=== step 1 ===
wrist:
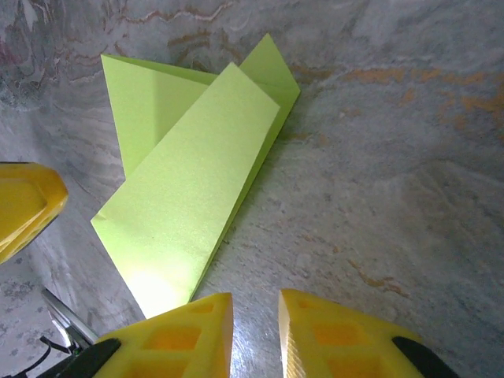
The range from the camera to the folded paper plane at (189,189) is ninety-three millimetres.
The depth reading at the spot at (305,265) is ninety-six millimetres.
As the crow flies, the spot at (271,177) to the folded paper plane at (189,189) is twenty-five millimetres.
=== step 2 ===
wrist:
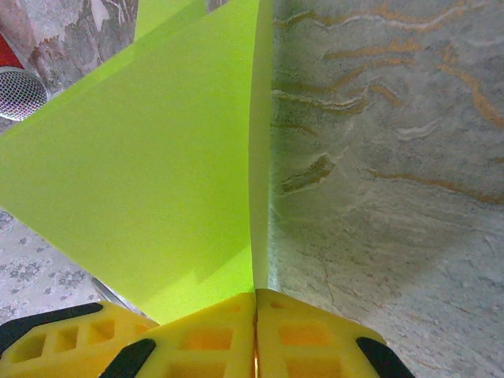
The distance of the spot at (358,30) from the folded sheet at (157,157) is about sixty-eight millimetres.
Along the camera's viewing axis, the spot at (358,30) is seventy millimetres out.
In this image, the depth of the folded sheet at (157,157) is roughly one hundred millimetres.
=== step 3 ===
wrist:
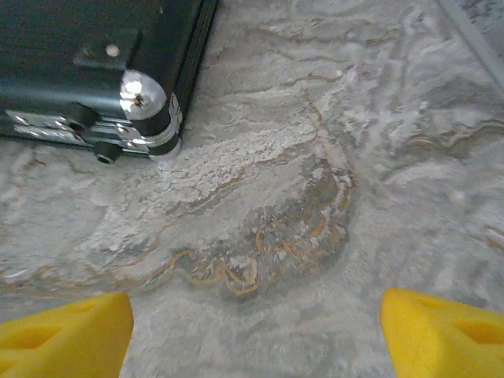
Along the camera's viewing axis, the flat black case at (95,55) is one hundred forty millimetres out.
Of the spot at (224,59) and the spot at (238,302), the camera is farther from the spot at (224,59).
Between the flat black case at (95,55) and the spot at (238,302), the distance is one hundred thirty-nine millimetres.
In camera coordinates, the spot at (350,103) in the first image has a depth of seventy millimetres.
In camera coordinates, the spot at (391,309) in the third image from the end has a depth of eighty millimetres.
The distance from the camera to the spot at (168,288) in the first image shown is one hundred thirty-nine millimetres.
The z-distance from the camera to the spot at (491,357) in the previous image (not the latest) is seventy-six millimetres.
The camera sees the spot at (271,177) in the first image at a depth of ninety-four millimetres.
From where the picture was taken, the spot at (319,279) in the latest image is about one hundred sixty-six millimetres away.
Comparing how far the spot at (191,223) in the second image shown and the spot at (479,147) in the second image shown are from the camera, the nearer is the spot at (479,147) in the second image shown.
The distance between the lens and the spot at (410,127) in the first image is sixty-three millimetres.
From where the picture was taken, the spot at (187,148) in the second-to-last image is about one hundred millimetres away.
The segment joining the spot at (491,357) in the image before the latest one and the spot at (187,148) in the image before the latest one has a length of one hundred millimetres.
